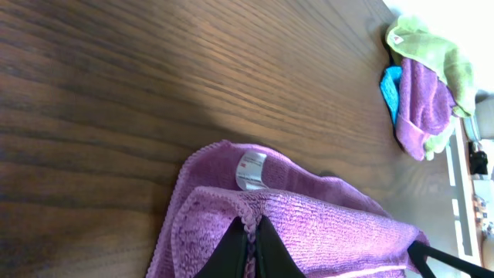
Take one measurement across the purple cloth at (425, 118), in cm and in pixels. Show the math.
True size ≈ 15.3 cm
Endpoints: (422, 159), (430, 69)
Size in pixels = √((430 − 422)² + (159 − 69)²) = 90 px
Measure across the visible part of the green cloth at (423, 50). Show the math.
True size ≈ 19.1 cm
Endpoints: (392, 24), (474, 95)
Size in pixels = √((474 − 392)² + (95 − 24)²) = 108 px
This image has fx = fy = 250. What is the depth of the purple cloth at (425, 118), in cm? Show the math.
Depth = focal length × true size / size in pixels = 250 × 15.3 / 90 = 42.5 cm
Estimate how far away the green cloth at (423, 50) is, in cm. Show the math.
Depth = focal length × true size / size in pixels = 250 × 19.1 / 108 = 44.2 cm
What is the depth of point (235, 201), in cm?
9.2
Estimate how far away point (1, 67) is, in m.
0.093
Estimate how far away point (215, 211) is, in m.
0.109
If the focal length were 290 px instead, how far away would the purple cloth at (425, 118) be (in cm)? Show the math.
Depth = focal length × true size / size in pixels = 290 × 15.3 / 90 = 49.3 cm
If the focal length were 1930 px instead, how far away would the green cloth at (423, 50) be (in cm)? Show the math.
Depth = focal length × true size / size in pixels = 1930 × 19.1 / 108 = 341.3 cm
